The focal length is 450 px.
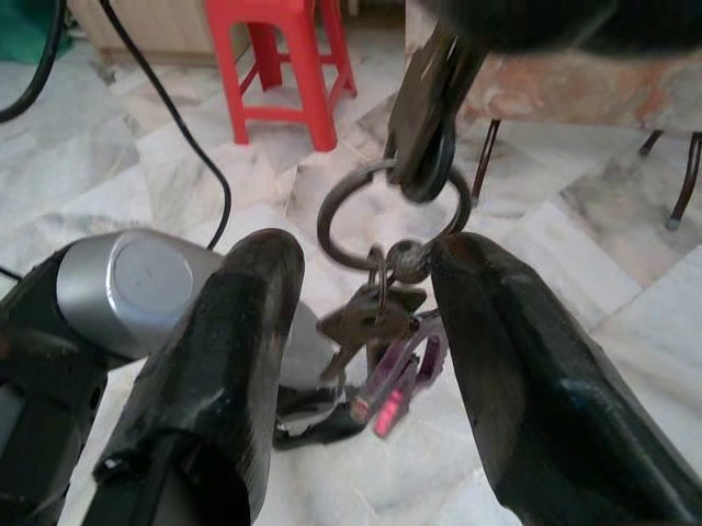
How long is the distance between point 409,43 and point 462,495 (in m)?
0.865

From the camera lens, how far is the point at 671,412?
0.790m

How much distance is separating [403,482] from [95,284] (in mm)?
676

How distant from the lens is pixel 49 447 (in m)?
0.216

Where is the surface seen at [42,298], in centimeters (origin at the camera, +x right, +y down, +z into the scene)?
(-17.4, 2.2, 24.2)

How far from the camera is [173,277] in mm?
271

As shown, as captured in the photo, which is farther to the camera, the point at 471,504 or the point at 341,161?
the point at 341,161

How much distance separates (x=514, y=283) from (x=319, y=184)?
3.864ft

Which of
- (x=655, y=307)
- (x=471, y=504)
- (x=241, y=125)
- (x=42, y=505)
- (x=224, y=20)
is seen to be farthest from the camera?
(x=241, y=125)

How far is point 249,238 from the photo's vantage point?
0.306 ft

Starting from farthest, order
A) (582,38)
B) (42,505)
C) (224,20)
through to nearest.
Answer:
(224,20), (42,505), (582,38)

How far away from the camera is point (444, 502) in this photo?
73.6 cm

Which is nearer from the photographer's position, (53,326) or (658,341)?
(53,326)

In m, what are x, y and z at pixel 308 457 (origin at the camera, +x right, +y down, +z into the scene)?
(-0.084, 0.362, 0.804)

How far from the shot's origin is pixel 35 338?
0.754 feet

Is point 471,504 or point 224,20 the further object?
point 224,20

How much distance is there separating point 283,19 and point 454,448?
3.354 ft

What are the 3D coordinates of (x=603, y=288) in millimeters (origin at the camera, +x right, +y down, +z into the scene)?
(526, 62, 930)

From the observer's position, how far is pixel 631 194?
1.080m

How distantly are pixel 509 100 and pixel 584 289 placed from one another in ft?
1.421

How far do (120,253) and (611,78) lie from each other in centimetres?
95.2

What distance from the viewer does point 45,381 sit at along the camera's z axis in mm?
222

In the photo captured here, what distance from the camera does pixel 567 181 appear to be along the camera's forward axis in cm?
112.7
